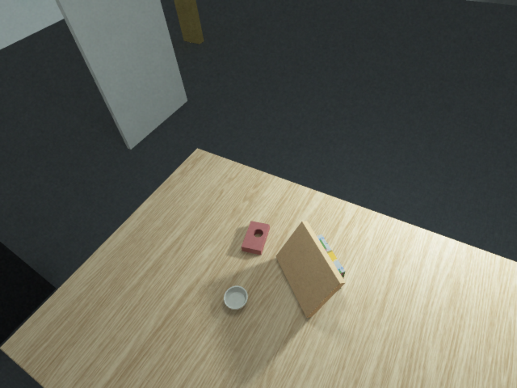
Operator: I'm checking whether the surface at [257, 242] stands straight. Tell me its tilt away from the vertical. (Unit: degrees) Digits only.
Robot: 90
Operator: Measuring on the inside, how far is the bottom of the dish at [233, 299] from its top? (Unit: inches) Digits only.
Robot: 0.5
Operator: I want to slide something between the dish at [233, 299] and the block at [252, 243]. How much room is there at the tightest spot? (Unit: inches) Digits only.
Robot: 3.9
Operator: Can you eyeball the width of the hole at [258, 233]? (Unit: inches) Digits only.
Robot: 1.0
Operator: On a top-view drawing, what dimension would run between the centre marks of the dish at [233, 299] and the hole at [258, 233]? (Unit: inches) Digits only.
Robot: 6.9
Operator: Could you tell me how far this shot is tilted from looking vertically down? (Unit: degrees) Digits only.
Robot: 41
